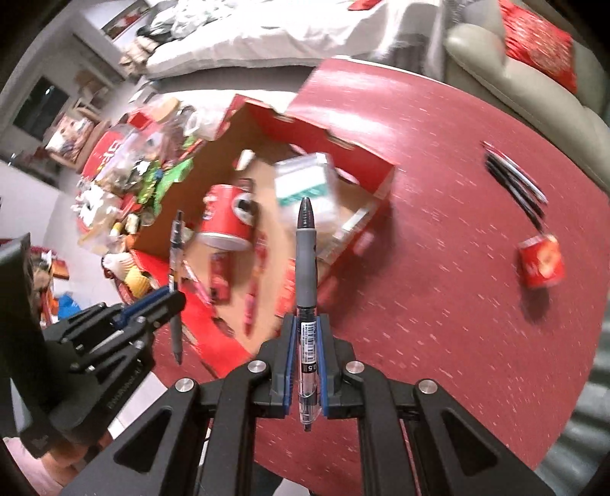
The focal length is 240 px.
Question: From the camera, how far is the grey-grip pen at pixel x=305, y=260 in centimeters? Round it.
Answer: 11 centimetres.

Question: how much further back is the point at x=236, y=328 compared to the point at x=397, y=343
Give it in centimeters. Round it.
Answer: 5 centimetres.

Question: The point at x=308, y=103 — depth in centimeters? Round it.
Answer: 36 centimetres.

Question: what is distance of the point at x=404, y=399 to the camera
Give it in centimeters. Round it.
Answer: 6 centimetres.

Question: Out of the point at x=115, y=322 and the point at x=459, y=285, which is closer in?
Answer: The point at x=115, y=322.

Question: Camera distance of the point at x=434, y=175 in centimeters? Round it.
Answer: 28 centimetres.

